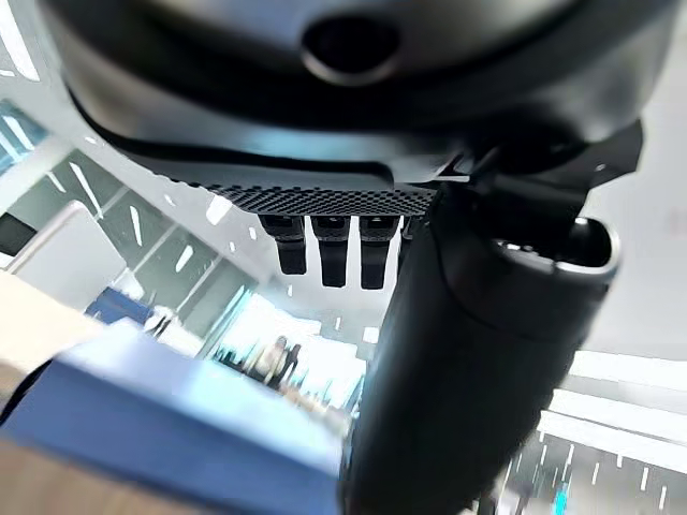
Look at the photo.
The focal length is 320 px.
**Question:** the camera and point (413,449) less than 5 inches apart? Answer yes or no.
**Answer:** Yes.

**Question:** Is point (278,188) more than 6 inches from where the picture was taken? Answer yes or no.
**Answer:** No.

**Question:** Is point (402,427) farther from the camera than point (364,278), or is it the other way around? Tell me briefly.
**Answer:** Farther: point (364,278)

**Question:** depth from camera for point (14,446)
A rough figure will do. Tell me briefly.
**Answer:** Somewhere near 6 inches.

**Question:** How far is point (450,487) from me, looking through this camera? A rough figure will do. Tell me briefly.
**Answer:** Looks like 3 inches.

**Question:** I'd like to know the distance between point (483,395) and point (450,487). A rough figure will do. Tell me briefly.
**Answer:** Roughly 1 inch.

